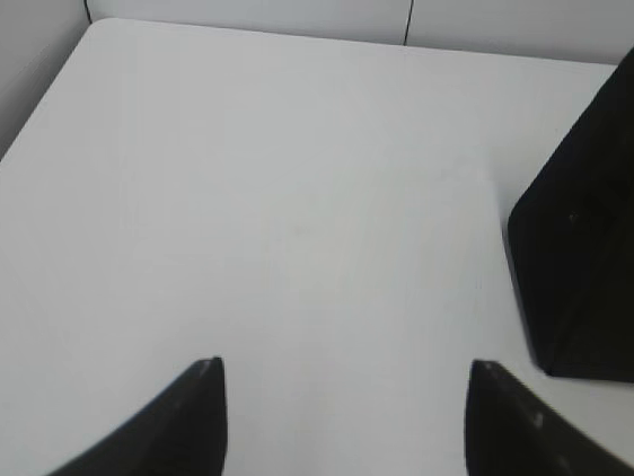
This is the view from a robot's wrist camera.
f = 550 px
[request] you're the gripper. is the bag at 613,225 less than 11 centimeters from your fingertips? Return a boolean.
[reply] false
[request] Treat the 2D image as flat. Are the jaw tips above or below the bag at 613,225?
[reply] below
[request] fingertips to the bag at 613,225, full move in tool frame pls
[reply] 16.0 centimeters to the right; 3.0 centimeters down; 21.2 centimeters forward
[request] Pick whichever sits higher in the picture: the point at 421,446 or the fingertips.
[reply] the fingertips
